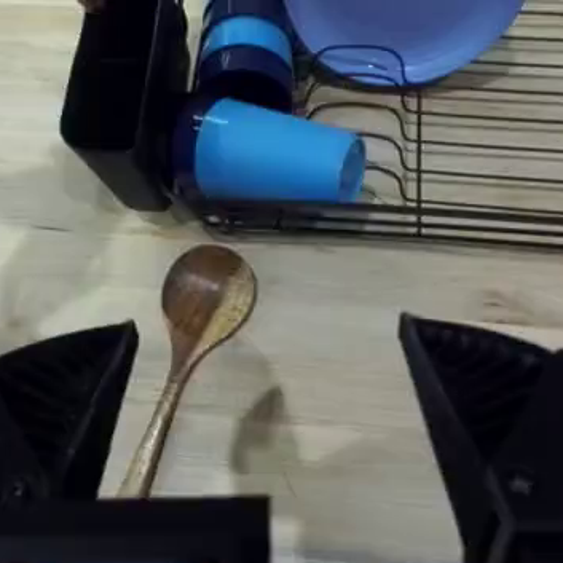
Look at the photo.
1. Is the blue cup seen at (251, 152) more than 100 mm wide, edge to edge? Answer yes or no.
No.
